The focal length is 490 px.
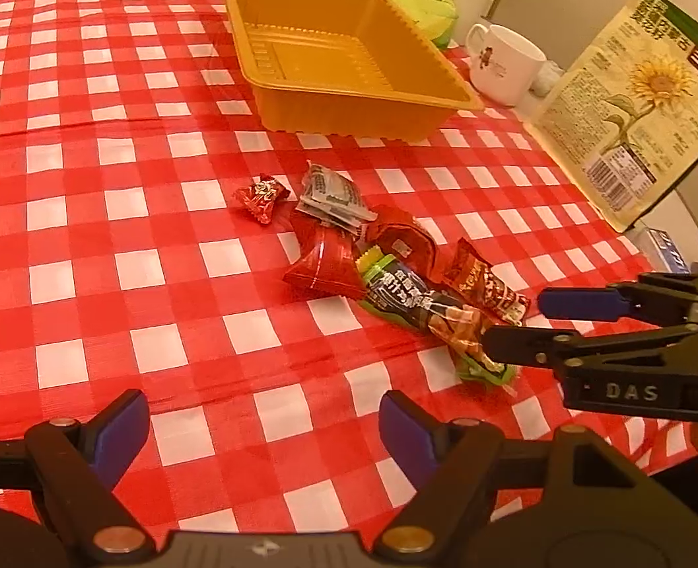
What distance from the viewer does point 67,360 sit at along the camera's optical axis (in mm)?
230

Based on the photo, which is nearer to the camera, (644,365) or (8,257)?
(644,365)

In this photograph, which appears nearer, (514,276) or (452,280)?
(452,280)

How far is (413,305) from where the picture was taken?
316 millimetres

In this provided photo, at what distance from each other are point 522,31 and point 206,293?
1453 millimetres

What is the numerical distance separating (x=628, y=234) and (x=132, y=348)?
1.755ft

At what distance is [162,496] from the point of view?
0.211 metres

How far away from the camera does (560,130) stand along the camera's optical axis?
551 millimetres

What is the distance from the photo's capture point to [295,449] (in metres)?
0.250

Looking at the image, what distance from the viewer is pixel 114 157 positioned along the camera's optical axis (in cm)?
32.5

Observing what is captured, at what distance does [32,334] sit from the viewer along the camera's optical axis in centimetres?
23.0

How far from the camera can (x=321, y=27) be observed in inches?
21.65

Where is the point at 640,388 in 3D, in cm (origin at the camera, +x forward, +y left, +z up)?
(16.4, -11.5, -4.0)

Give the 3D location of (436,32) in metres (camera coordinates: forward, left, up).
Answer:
(0.574, -0.125, 0.322)

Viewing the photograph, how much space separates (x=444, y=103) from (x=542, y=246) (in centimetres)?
16.0

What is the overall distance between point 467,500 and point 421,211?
0.347 meters

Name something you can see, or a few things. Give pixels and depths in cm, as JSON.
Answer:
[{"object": "grey sachet", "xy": [331, 193], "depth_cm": 30.8}, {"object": "tall sunflower-seed bag", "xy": [641, 105], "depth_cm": 47.3}, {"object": "red checked tablecloth", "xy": [14, 231], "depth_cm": 26.1}, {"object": "empty orange tray", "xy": [344, 52], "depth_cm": 53.9}, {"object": "small red candy", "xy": [258, 196], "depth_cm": 32.9}]

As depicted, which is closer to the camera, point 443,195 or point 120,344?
point 120,344
